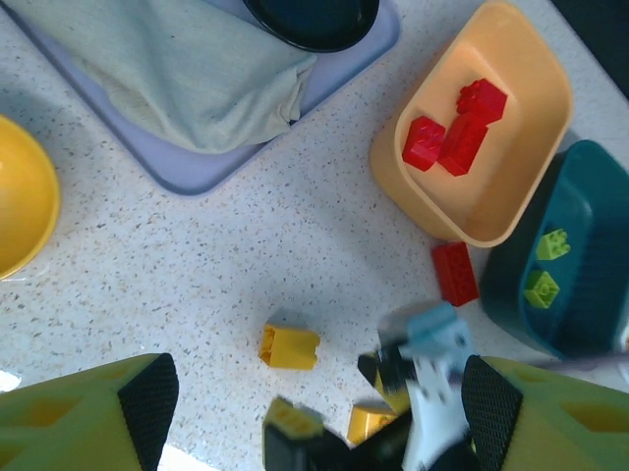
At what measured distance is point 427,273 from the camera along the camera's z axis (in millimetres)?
411

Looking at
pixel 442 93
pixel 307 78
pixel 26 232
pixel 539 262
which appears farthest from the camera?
pixel 539 262

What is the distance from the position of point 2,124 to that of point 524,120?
0.50 metres

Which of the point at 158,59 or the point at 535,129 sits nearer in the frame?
the point at 158,59

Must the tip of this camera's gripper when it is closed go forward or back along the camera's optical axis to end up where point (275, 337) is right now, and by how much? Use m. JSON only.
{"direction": "forward", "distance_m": 0.217}

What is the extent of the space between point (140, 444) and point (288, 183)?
0.29m

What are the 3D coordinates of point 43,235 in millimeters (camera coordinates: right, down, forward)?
(-163, 0, 228)

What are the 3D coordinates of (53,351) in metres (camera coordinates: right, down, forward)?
(-0.190, 0.085, 0.276)

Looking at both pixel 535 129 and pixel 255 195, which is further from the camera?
pixel 535 129

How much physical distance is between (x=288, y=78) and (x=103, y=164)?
6.25 inches

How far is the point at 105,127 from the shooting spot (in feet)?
0.94

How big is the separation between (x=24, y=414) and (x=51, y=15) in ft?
0.95

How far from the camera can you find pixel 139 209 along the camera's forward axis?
0.997 ft

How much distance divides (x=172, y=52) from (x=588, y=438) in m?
0.34

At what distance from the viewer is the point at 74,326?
11.11 inches

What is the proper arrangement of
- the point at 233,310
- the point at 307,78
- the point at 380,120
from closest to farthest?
the point at 233,310 → the point at 307,78 → the point at 380,120

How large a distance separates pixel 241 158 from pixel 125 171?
0.09 metres

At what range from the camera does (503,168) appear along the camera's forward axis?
444 millimetres

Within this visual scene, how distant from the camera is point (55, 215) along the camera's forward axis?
23.1cm

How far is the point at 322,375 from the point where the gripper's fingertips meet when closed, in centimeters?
28.2

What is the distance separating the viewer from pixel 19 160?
248 millimetres

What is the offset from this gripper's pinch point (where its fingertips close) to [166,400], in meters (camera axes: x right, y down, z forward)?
(-0.036, 0.004, -0.005)

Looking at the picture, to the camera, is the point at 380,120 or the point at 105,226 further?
the point at 380,120

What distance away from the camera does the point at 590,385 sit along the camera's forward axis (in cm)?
7.2

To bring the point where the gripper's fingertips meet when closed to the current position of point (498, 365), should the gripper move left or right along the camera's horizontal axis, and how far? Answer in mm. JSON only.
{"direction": "right", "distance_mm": 38}

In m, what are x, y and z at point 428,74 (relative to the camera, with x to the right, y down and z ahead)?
(0.105, -0.149, 0.352)

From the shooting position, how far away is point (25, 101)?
27.8cm
